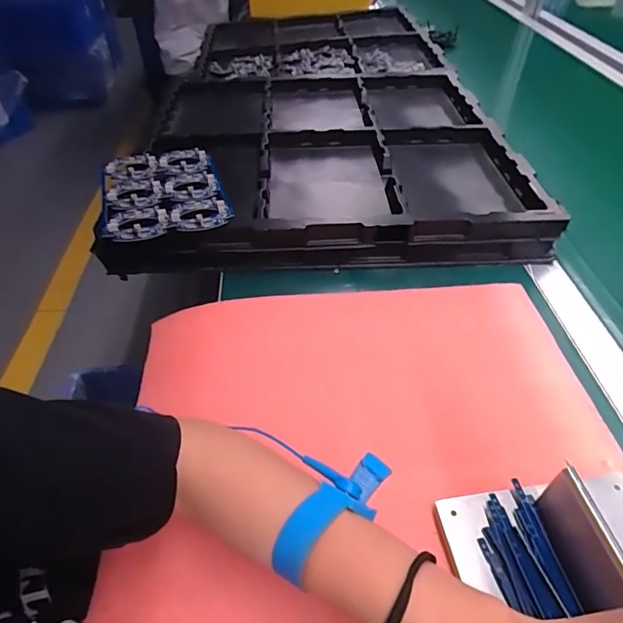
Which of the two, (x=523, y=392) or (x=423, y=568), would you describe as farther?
(x=523, y=392)

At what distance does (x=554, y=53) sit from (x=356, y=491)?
1597 millimetres

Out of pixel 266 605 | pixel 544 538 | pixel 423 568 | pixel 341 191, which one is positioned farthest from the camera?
pixel 341 191

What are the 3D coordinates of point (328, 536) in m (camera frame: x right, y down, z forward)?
(0.009, 0.114, 0.233)

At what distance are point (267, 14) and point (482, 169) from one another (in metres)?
1.01

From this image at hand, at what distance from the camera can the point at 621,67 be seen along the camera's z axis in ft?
4.54

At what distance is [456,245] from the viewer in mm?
518

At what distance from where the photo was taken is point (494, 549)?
29.2 centimetres

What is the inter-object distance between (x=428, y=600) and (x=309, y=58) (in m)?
1.05

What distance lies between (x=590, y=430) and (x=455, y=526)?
0.15 meters

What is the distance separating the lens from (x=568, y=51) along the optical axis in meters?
1.37

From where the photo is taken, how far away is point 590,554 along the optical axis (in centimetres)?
28.5

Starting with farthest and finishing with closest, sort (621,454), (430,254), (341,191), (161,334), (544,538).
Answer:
(341,191)
(430,254)
(161,334)
(621,454)
(544,538)

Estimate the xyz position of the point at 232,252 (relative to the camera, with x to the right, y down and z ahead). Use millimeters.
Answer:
(-88, -66, 513)

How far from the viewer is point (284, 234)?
504 millimetres

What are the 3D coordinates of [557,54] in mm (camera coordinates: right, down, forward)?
(744, -777, 1387)

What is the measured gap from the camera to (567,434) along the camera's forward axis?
1.200 ft

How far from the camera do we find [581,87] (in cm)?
145.4

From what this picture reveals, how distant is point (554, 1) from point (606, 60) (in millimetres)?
1151

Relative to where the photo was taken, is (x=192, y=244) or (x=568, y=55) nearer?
(x=192, y=244)

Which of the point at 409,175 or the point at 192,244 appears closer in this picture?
the point at 192,244

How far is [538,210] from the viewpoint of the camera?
0.52 metres

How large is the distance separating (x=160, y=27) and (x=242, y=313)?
5.627 ft
